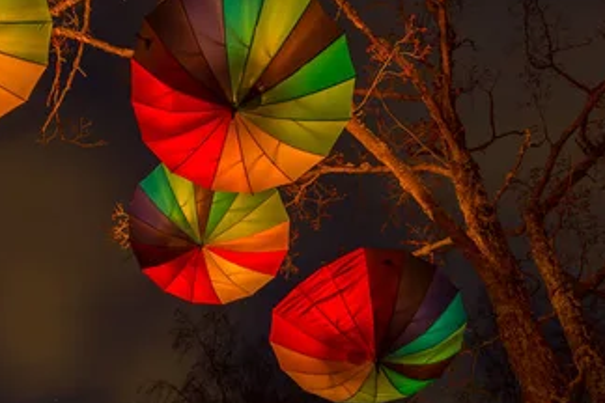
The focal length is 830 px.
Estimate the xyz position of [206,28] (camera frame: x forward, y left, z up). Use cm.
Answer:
(541, 63, 113)

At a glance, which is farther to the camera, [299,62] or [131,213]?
[131,213]

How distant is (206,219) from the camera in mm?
7141

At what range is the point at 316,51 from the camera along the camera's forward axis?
5.71 meters

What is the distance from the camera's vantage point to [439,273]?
7.15m

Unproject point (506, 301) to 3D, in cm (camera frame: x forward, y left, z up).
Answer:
(731, -172, -84)

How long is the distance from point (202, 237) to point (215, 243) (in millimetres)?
125

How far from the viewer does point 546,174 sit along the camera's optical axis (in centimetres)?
801

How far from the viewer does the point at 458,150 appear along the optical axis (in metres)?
8.44

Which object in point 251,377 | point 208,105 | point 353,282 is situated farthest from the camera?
point 251,377

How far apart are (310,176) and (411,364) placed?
8.44 feet

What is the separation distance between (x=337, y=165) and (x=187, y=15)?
137 inches

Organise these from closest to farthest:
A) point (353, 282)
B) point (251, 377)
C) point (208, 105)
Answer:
point (208, 105)
point (353, 282)
point (251, 377)

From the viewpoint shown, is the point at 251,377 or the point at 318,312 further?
the point at 251,377

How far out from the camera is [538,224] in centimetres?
792

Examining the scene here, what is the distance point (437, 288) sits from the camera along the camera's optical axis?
7.05 metres

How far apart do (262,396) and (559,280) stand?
34.6ft

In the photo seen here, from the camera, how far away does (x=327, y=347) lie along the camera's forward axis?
6900 mm

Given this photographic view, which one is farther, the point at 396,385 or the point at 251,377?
the point at 251,377

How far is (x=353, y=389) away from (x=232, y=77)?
3.14 m

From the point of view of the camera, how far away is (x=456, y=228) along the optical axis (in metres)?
7.81

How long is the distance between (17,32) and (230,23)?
143cm

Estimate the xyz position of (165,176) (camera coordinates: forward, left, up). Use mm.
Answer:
(7305, 1215, 223)
